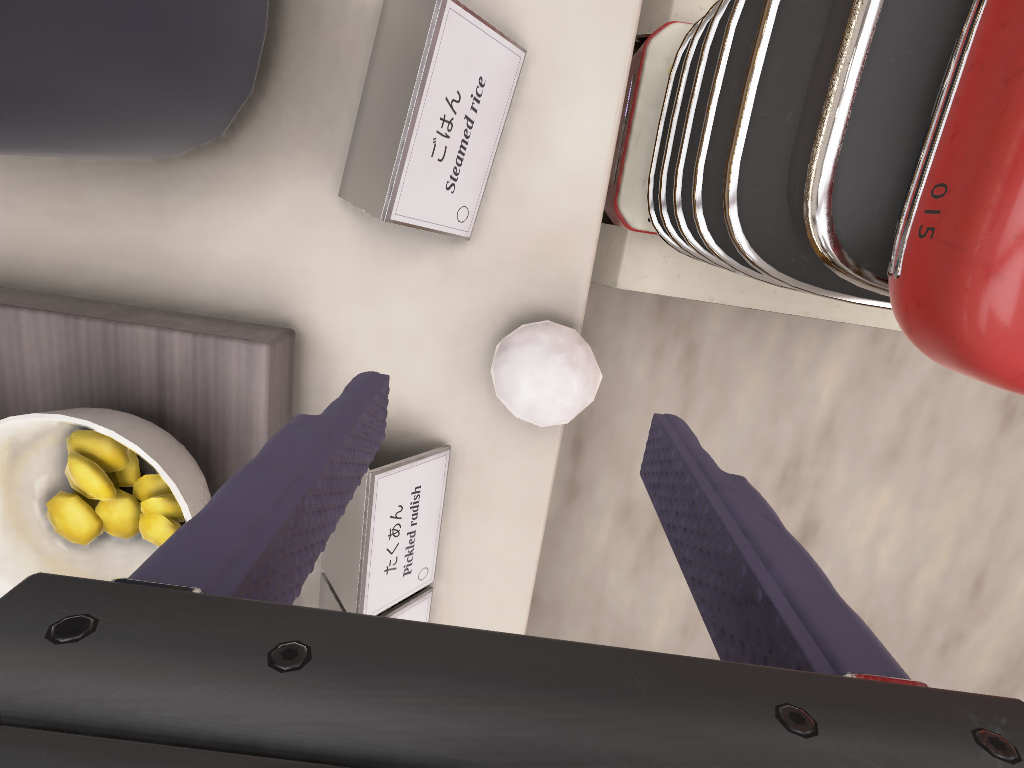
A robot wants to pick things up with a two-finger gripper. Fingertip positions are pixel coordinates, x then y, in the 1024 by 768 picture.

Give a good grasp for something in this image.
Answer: [[476, 376], [616, 356]]

